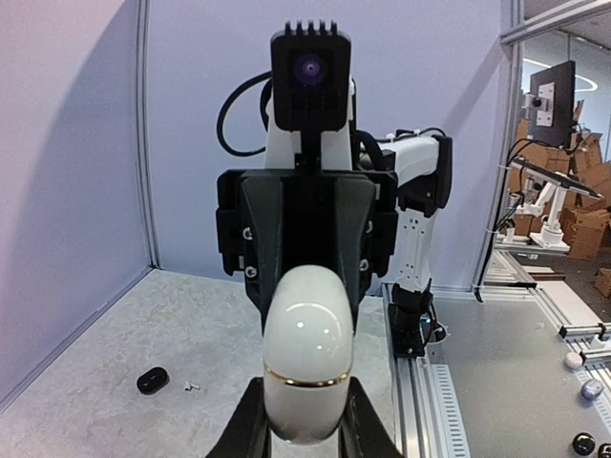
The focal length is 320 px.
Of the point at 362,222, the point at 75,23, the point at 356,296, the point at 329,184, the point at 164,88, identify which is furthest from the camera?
the point at 164,88

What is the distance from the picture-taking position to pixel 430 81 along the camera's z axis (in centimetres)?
71.6

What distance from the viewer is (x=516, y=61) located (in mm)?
638

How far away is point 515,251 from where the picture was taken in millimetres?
1156

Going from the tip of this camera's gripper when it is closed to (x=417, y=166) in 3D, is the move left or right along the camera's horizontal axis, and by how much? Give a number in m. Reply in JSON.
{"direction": "right", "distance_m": 0.156}

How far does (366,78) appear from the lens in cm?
74.2

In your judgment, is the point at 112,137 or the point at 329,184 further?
the point at 112,137

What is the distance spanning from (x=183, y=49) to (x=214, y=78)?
0.14 metres

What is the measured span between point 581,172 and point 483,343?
149.07 inches

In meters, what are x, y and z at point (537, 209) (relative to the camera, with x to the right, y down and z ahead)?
(0.992, -0.063, 1.126)

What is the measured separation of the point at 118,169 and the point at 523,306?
1235 millimetres

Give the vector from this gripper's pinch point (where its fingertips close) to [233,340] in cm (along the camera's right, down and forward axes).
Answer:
(-15.3, 20.3, 58.4)

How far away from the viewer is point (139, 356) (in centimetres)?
59.0

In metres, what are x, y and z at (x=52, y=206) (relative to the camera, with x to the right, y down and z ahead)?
(-0.551, -0.039, 0.572)

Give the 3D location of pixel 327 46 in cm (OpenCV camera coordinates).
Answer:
(1.1, -7.8, 12.8)

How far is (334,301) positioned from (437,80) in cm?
80.8

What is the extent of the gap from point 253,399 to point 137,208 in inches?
38.64

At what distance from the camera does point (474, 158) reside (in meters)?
0.76

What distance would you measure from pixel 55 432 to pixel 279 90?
0.63 m

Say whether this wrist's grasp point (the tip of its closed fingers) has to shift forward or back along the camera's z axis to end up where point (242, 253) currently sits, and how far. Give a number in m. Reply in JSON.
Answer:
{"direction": "forward", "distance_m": 0.093}

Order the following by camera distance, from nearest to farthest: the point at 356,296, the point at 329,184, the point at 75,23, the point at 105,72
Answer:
the point at 356,296
the point at 329,184
the point at 75,23
the point at 105,72

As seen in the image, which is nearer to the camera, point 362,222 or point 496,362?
point 362,222

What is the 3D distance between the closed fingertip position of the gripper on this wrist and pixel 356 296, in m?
0.04

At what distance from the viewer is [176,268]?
1022 mm

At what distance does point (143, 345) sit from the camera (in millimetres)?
624

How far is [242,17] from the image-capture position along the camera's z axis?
2.404ft

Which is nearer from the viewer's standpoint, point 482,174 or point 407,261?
point 407,261
